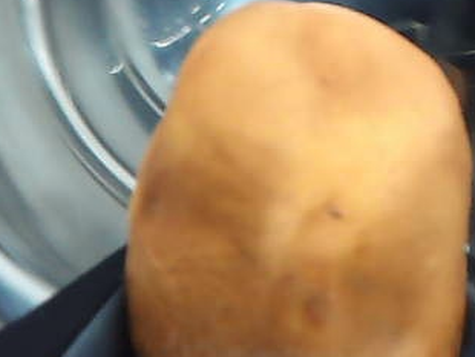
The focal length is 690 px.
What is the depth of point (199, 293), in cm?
9.1
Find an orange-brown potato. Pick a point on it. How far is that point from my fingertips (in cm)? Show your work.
Where the fingertips would meet: at (301, 255), depth ≈ 13.4 cm
Orange-brown potato: at (301, 207), depth ≈ 8.9 cm
Ahead = object depth - fingertip depth = 8.9 - 13.4 = -4.5 cm
Right of the fingertips ≈ 0.0 cm
Down from the fingertips ≈ -1.5 cm
Straight-line distance = sqrt(ahead^2 + right^2 + down^2) = sqrt((-4.5)^2 + 0.0^2 + (-1.5)^2) = 4.7 cm
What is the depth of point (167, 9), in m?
0.262
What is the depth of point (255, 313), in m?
0.089
